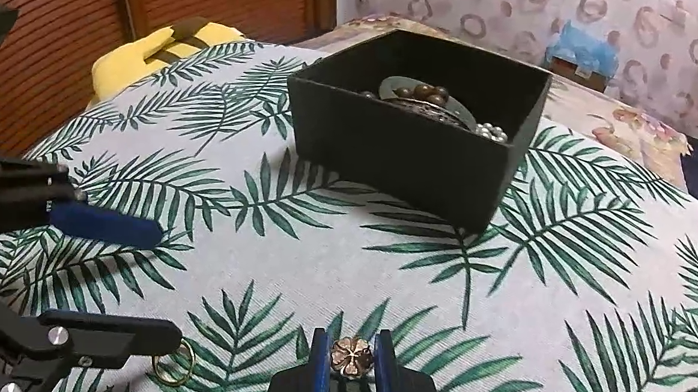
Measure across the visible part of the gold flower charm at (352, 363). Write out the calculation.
True size ≈ 1.5 cm
Edges: (352, 337), (352, 378)
Size in the image = 378 − 337 = 41 px
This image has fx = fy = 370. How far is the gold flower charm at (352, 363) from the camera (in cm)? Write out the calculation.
Distance from the camera = focal length × true size ÷ size in the image = 370 × 1.5 ÷ 41 = 13.5 cm
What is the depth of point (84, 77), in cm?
65.1
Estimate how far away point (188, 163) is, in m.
0.232
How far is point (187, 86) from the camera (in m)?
0.324
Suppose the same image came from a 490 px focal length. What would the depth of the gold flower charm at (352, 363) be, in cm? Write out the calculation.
Distance from the camera = focal length × true size ÷ size in the image = 490 × 1.5 ÷ 41 = 17.9 cm
